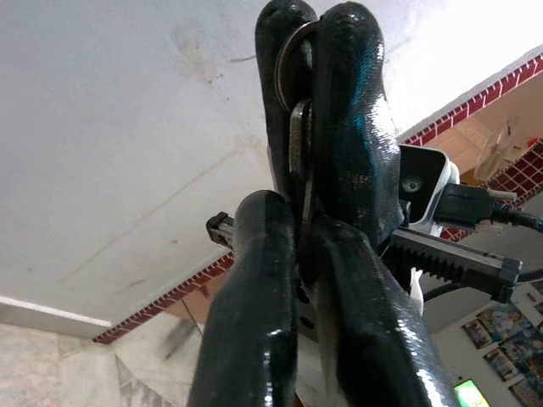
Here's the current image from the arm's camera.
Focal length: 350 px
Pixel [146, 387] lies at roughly 114.7 centimeters from the camera.
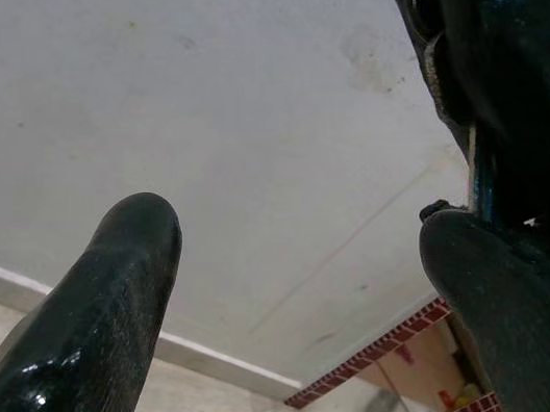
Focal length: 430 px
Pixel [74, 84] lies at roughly 60.8 centimeters from the camera.
